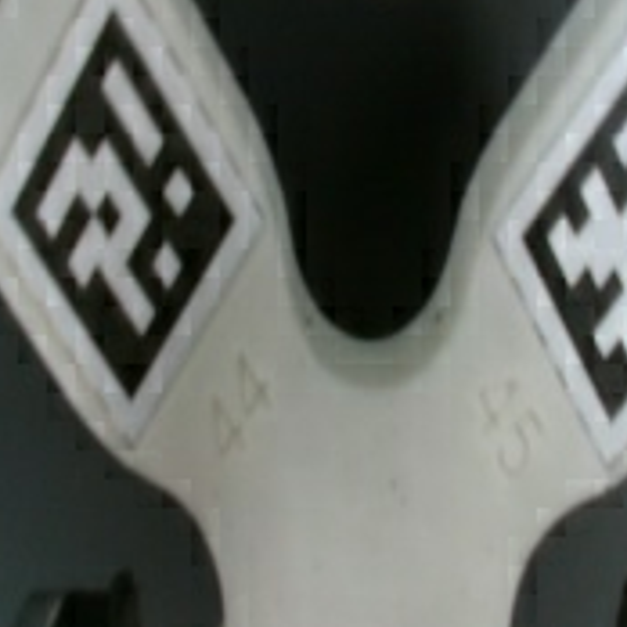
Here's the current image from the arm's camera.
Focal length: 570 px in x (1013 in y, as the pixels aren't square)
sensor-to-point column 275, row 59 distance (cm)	11.0
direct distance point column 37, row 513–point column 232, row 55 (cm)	6.9
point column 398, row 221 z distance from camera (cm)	11.4
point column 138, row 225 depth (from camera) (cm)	7.2
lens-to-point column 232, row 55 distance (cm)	11.1
